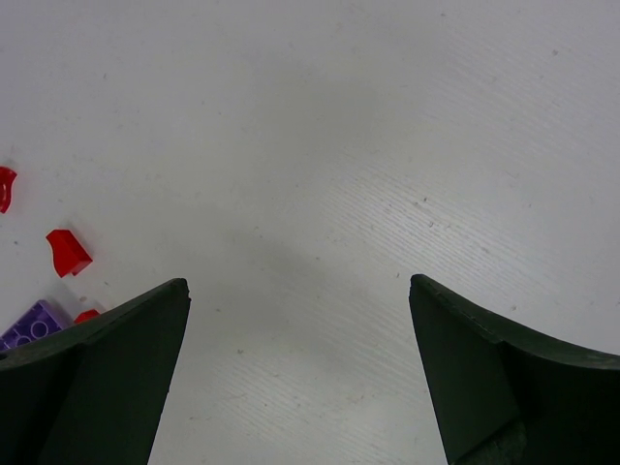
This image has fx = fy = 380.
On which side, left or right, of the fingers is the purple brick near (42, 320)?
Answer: I'm going with left.
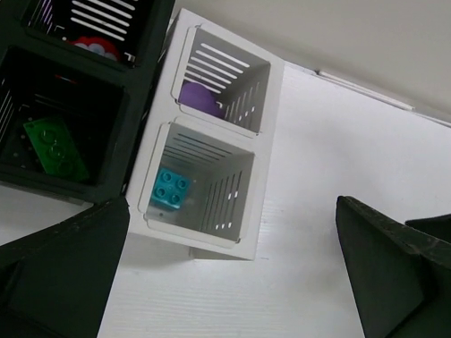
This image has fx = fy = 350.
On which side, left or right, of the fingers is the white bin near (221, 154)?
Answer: I'm going with left.
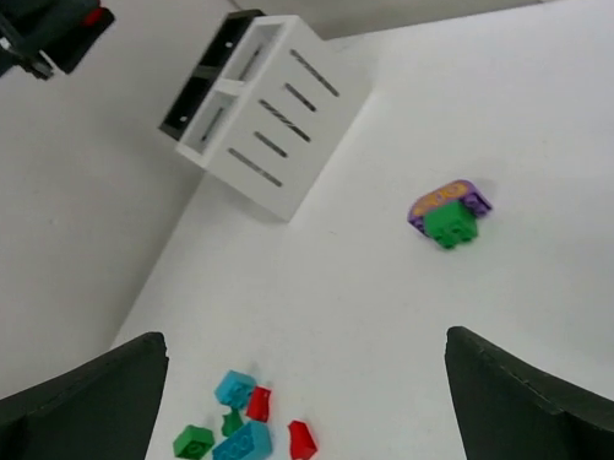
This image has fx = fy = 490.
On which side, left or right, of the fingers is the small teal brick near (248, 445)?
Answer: I'm going with left.
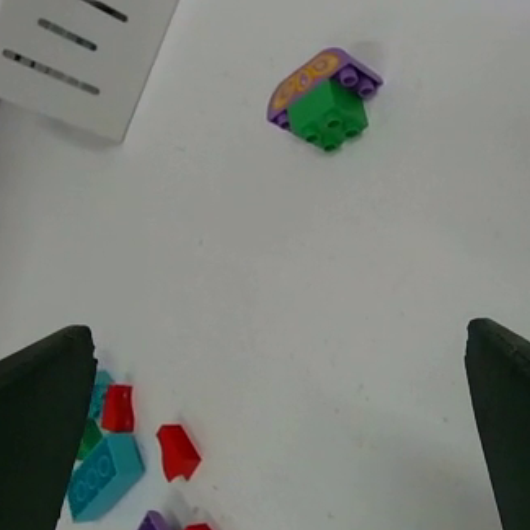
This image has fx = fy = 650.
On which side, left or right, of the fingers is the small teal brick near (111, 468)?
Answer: I'm going with left.
